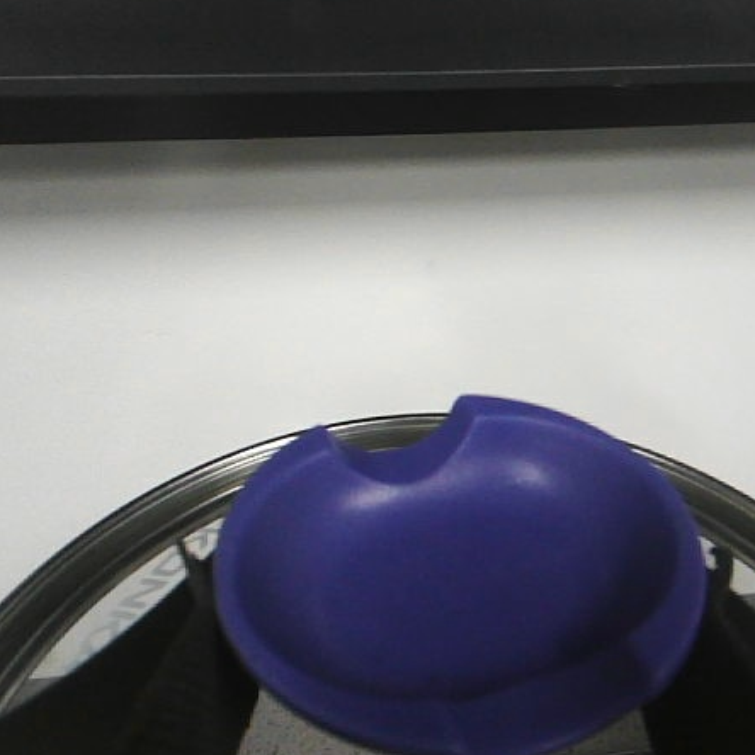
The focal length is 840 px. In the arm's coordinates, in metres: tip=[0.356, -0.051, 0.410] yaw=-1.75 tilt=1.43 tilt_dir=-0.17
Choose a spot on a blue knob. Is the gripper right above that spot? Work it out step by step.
Blue knob: pixel (475, 592)
Where the gripper would land: (455, 601)
Gap right in the image ≈ 0.002 m
Gap up in the image ≈ -0.007 m
Image right, in the arm's axes = (cos(yaw), sin(yaw)) = (cos(-1.75), sin(-1.75)) = (-0.178, -0.984)
Image up, in the arm's axes = (-sin(yaw), cos(yaw)) = (0.984, -0.178)
Move = gap right × image right + gap up × image up = 0.002 × (-0.178, -0.984) + (-0.007) × (0.984, -0.178) = (-0.007, -0.001) m
Target = tip + move = (0.356, -0.051) + (-0.007, -0.001) = (0.349, -0.052) m
Length of the move = √((-0.007)² + (-0.001)²) = 0.007 m
Lined up (within 0.02 m)? 0.007 < 0.02, so yes
